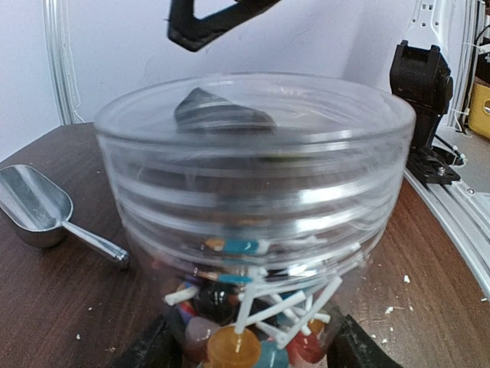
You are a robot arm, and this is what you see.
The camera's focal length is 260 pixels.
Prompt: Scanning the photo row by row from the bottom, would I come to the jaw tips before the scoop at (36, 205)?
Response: yes

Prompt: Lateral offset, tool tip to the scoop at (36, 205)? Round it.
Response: left by 20 cm

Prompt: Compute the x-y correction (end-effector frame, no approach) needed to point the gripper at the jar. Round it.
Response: left by 0 cm, then up by 6 cm

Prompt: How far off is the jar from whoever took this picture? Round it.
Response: 4 cm

